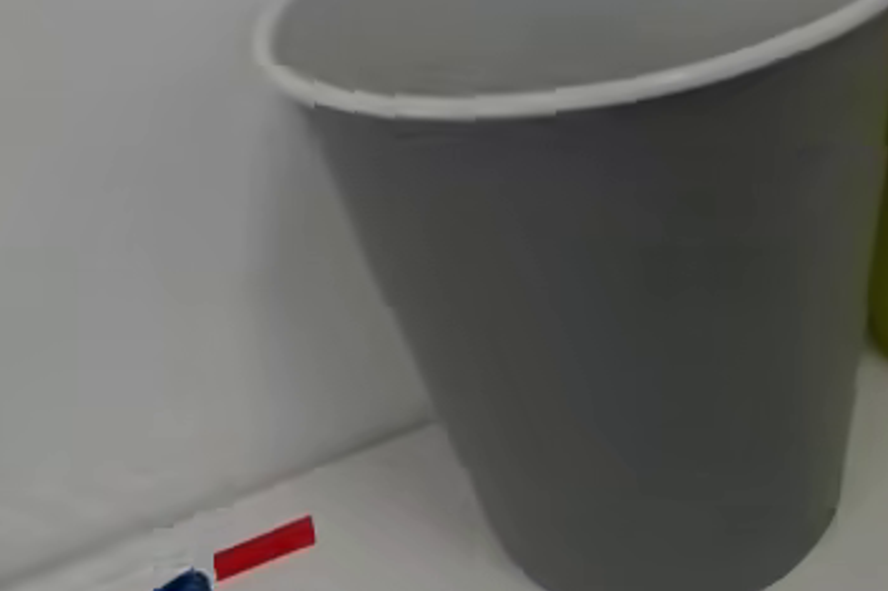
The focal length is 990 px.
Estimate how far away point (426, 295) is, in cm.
29.9
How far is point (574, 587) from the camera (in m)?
0.38
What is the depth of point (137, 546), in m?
0.45
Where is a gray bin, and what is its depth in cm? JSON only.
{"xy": [627, 215], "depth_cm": 25.5}
